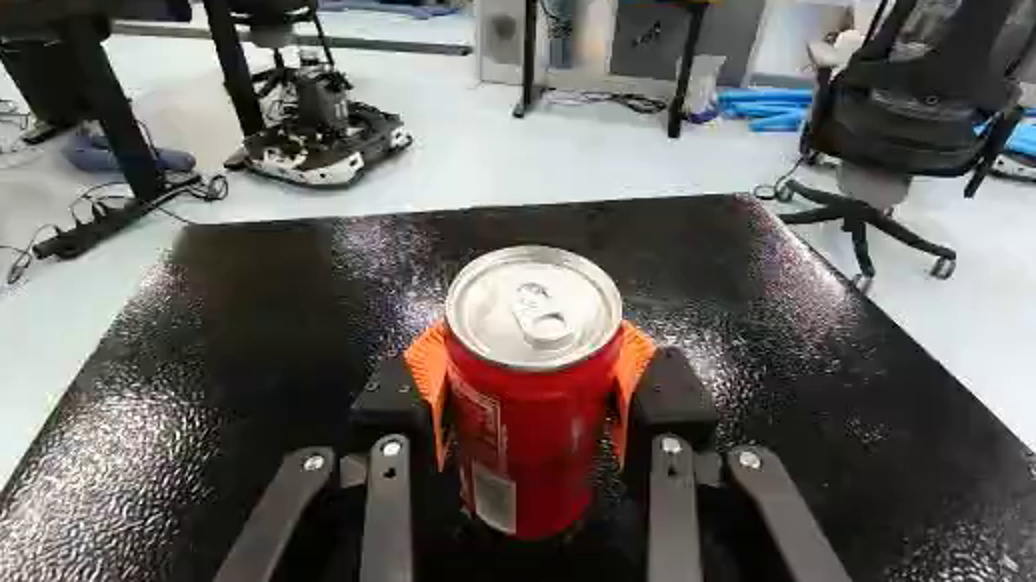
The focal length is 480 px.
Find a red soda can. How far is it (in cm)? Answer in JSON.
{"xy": [533, 401], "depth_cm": 13.5}
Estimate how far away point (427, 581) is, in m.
0.176
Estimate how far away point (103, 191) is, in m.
1.910
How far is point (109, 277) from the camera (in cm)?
149.5
